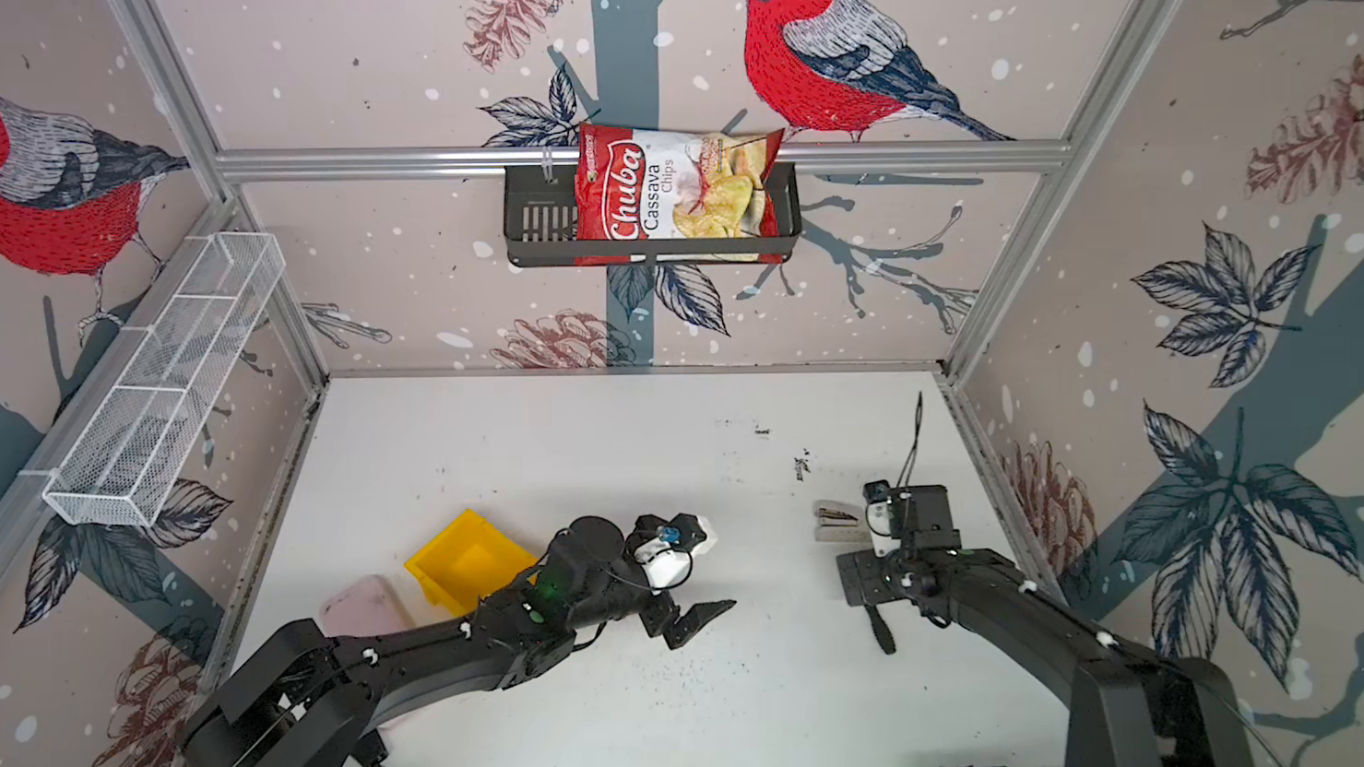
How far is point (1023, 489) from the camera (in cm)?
109.2
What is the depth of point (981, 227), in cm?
105.5
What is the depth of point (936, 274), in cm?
111.9
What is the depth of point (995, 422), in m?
1.17
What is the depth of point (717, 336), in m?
1.23
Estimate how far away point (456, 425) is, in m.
1.16
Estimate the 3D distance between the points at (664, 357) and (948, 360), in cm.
53.3
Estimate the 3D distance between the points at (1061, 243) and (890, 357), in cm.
32.5
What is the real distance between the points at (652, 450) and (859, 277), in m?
0.46
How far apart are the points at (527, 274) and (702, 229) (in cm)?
35.0
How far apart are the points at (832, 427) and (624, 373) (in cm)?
40.1
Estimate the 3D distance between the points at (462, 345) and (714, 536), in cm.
70.9
